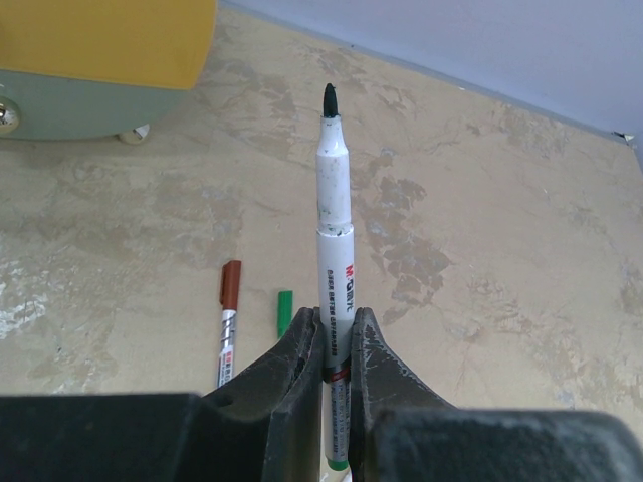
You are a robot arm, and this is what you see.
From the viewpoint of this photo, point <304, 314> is 13.0 cm away.
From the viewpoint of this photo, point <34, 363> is 29.4 cm away.
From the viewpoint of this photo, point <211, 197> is 38.5 cm away.
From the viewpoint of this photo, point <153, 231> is 35.5 cm away.
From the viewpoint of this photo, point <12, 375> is 28.7 cm away.
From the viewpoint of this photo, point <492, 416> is 3.1 cm away.
